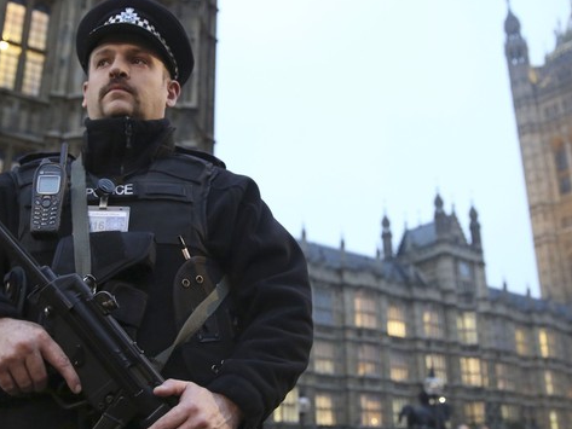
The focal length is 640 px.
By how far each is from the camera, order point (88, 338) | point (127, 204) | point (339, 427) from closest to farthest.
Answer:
point (88, 338), point (127, 204), point (339, 427)

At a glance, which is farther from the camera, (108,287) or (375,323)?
(375,323)

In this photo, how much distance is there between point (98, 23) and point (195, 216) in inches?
38.1

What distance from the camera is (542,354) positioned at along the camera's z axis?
55.0 meters

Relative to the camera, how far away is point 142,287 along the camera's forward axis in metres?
1.97

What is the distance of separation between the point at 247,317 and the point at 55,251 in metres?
0.65

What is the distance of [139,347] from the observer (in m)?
1.90

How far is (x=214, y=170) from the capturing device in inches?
93.2

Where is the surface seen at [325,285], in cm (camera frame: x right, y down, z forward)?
(258, 469, 4209)

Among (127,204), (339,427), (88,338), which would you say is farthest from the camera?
(339,427)

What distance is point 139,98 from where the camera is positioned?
7.72 ft

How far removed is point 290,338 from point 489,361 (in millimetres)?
50880

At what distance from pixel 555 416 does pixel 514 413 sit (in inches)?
258

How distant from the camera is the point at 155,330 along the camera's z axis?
1929mm

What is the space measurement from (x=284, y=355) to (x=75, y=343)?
607 mm

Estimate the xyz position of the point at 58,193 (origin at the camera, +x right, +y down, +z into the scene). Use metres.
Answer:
(-0.73, -0.07, 2.04)

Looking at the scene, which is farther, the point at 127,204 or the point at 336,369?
the point at 336,369

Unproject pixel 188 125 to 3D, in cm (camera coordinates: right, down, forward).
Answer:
(-236, -214, 1540)

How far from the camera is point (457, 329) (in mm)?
47982

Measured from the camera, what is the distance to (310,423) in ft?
121

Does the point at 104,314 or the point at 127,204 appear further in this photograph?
the point at 127,204

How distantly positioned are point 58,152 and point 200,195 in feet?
1.92

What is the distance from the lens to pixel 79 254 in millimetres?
1928
